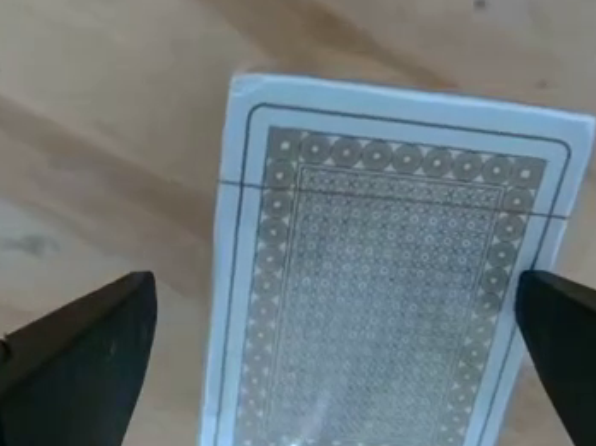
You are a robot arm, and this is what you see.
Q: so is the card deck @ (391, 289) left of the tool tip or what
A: no
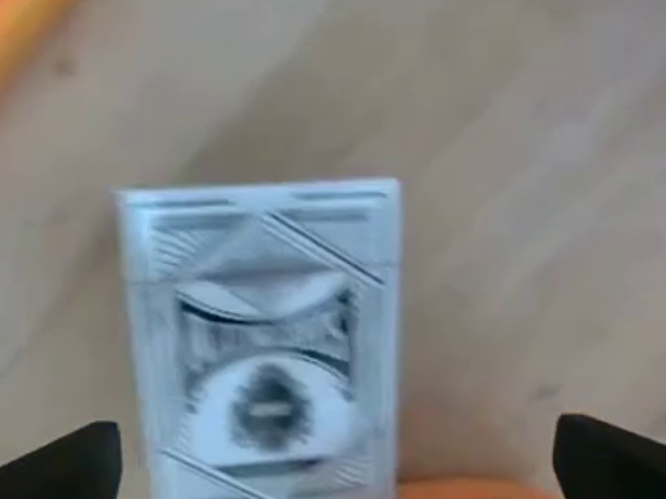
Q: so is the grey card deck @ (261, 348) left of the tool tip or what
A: yes
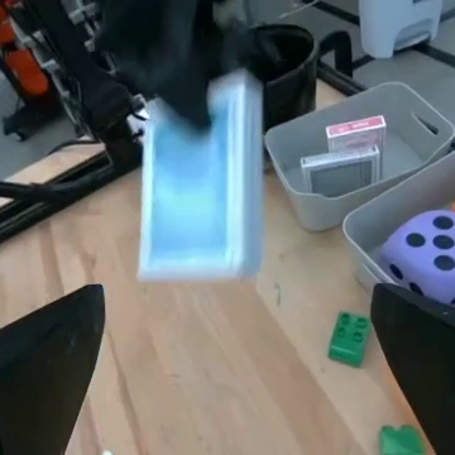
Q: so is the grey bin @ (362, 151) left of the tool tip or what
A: no
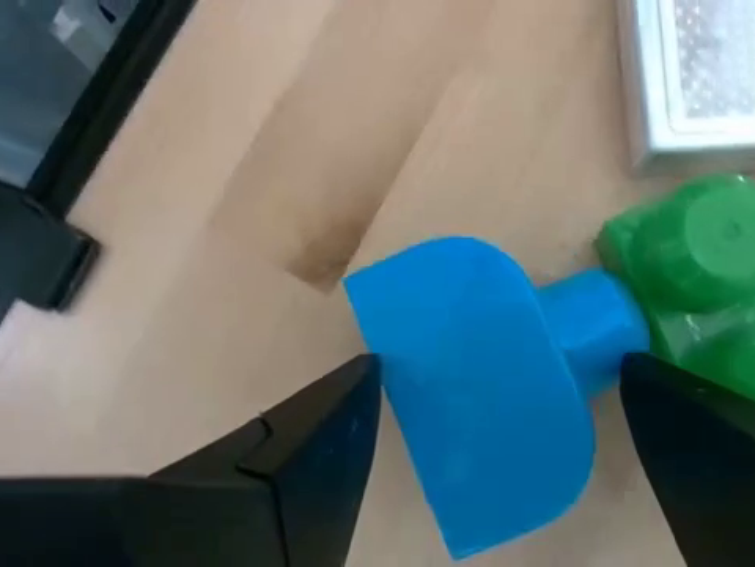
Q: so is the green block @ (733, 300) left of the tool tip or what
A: no
